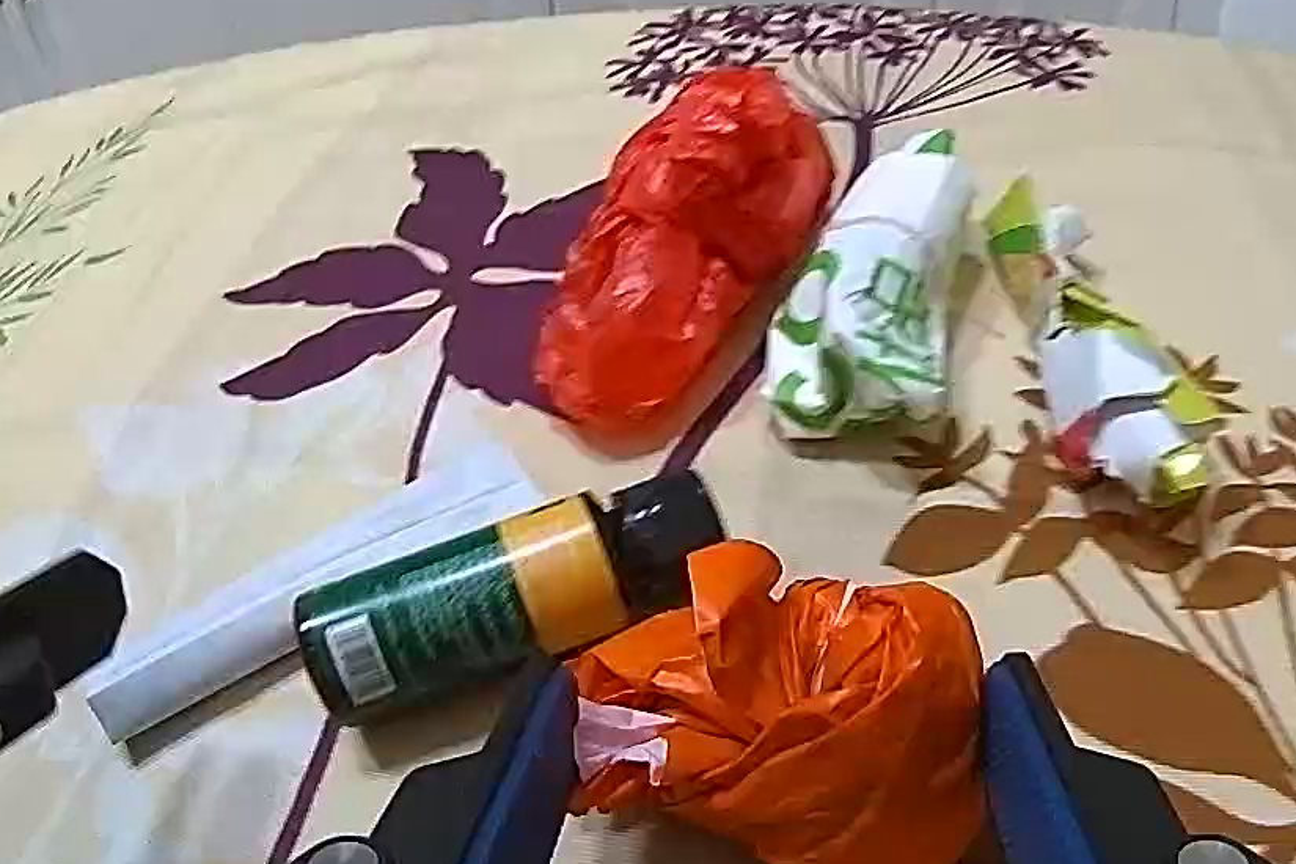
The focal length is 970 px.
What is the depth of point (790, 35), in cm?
32.3
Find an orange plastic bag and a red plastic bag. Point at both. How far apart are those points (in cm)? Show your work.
Orange plastic bag: pixel (809, 726), depth ≈ 10.7 cm
Red plastic bag: pixel (713, 201), depth ≈ 19.1 cm
Difference across the image ≈ 8.2 cm
Depth difference = 19.1 - 10.7 = 8.4 cm
Total distance = √(difference across the image² + depth difference²) = √(8.2² + 8.4²) = 11.7 cm
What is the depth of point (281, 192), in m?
0.28
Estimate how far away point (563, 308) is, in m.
0.20
